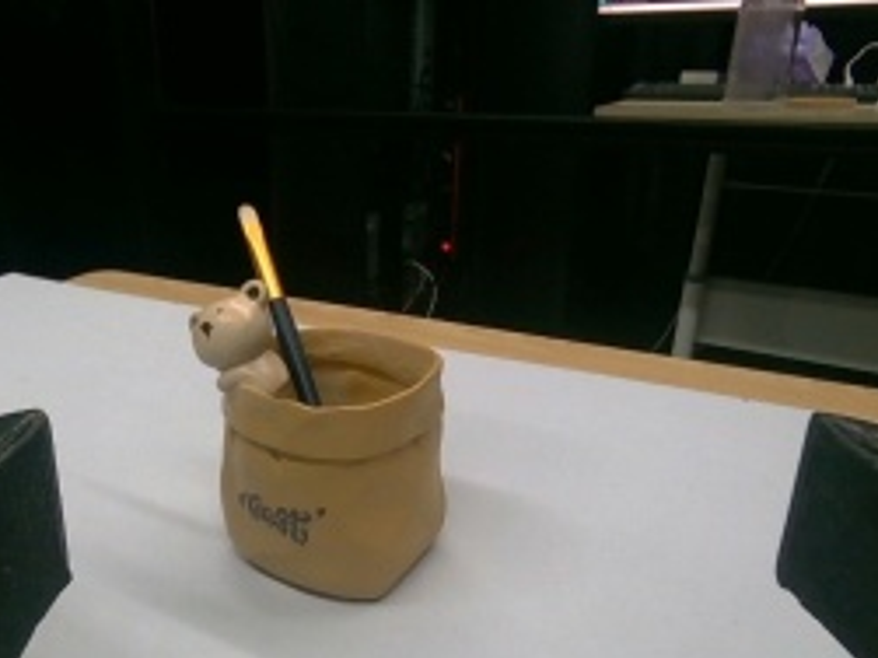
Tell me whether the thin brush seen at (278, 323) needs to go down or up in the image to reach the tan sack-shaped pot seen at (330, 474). down
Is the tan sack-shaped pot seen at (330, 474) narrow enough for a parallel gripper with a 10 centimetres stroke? yes
